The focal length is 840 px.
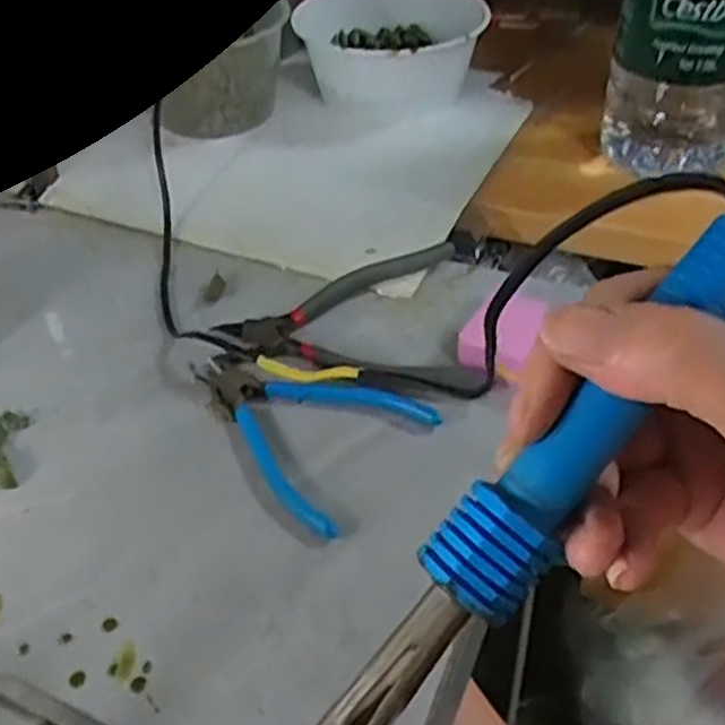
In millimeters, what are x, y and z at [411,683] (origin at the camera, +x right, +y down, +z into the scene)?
(11, 75, 198)

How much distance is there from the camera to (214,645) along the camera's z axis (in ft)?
1.279

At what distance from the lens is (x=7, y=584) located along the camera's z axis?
417mm

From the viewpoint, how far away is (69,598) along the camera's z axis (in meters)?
0.410

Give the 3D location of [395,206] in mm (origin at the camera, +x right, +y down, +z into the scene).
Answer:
(25, -121, 649)

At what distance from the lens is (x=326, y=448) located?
0.478 m

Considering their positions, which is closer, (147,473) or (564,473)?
(564,473)

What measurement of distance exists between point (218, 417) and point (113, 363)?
0.094 m

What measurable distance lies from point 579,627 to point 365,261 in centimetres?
49.5

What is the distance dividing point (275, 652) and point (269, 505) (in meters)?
0.084

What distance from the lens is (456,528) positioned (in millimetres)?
195

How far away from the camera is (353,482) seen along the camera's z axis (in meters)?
0.454

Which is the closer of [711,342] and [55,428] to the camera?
[711,342]

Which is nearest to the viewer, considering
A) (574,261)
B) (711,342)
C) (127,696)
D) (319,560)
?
(711,342)

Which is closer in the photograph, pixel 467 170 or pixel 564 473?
pixel 564 473

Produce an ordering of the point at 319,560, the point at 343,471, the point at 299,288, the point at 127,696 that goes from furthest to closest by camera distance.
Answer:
1. the point at 299,288
2. the point at 343,471
3. the point at 319,560
4. the point at 127,696

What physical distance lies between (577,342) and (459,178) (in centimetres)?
50.3

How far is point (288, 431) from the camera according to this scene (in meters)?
0.491

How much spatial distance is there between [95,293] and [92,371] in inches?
3.47

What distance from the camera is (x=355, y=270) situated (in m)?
0.601

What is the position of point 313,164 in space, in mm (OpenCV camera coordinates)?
(-41, -165, 695)

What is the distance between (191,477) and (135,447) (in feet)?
0.151

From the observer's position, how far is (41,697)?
0.375 meters
